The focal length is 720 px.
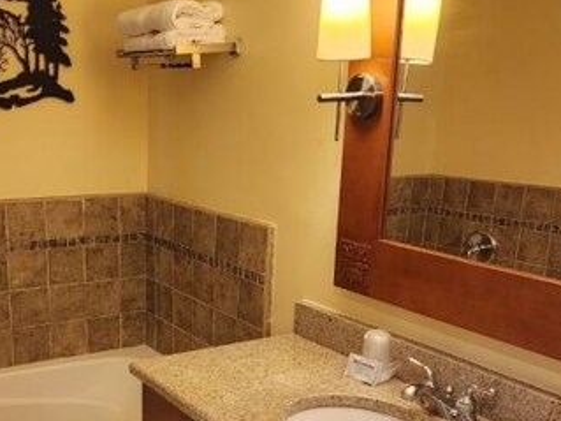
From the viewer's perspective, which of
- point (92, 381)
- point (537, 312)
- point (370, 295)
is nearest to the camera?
point (537, 312)

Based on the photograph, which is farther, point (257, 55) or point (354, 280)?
point (257, 55)

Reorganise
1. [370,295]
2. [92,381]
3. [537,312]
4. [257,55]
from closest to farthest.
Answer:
1. [537,312]
2. [370,295]
3. [257,55]
4. [92,381]

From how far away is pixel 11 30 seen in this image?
2658 millimetres

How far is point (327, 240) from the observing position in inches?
85.5

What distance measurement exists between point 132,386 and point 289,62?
1.51 meters

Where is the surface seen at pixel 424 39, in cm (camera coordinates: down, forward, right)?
(-41, 187, 34)

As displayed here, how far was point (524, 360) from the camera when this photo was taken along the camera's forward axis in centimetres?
166

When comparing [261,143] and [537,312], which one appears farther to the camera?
[261,143]

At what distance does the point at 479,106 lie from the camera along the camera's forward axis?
1754 millimetres

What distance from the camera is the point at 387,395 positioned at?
1.81 m

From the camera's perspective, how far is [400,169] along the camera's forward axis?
1942 mm

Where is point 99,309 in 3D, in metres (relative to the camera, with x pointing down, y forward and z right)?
(0.42, 3.02, -0.78)

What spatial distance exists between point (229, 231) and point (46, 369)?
998mm

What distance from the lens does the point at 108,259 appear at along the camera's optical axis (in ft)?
9.88

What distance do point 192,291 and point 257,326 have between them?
451mm

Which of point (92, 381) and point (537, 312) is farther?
point (92, 381)

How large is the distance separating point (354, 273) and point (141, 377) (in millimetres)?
651

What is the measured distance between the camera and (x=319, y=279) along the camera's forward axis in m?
2.21

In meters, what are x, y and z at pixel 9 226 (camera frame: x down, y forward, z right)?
(0.06, 2.73, -1.06)

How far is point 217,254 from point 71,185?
2.37 ft

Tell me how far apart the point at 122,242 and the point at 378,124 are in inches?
57.8

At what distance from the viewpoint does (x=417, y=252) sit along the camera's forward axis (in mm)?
1866
